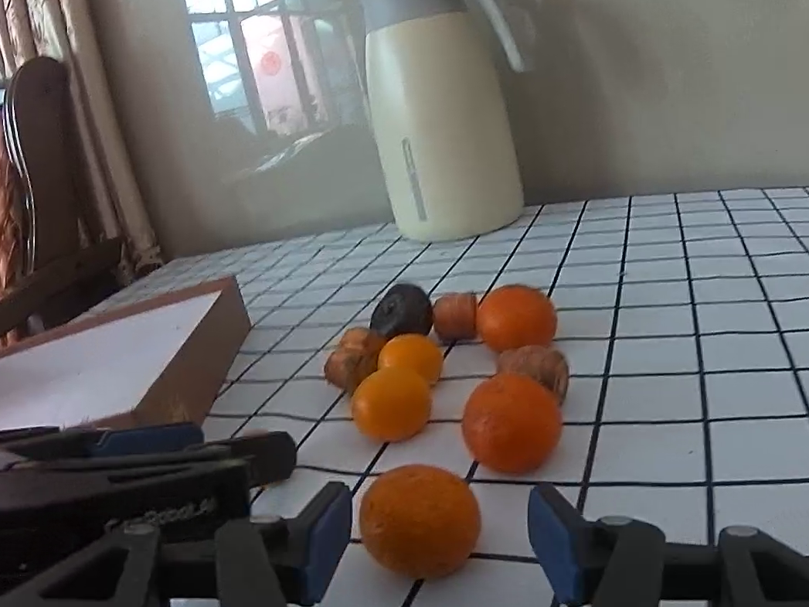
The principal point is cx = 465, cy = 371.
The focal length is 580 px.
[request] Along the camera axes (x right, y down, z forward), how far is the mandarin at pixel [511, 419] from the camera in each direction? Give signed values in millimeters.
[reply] 26, 22, 216
